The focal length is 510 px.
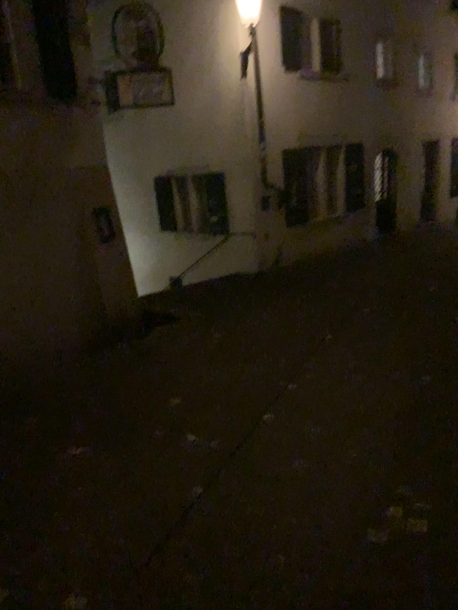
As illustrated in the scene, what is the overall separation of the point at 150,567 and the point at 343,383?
8.92 feet

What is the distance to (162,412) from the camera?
4098 millimetres

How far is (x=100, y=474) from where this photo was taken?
123 inches

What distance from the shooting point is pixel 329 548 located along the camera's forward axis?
2.32 metres

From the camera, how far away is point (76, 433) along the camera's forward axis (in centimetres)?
371

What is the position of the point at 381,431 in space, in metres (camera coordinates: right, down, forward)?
(1.07, 0.92, 3.53)

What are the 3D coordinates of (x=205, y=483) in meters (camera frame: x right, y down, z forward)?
(-0.13, 1.09, 3.00)

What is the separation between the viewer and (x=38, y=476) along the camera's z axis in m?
3.11

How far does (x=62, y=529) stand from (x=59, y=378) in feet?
8.08

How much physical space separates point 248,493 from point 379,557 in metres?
0.83

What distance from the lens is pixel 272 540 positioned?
241cm

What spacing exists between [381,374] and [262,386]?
3.65 feet

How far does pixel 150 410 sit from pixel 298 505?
1.78 meters

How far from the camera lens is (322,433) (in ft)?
11.8

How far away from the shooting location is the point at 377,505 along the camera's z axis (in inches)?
104

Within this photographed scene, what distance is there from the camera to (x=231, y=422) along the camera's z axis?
12.8ft

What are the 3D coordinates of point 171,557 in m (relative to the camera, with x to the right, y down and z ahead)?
(-0.26, 1.20, 2.35)
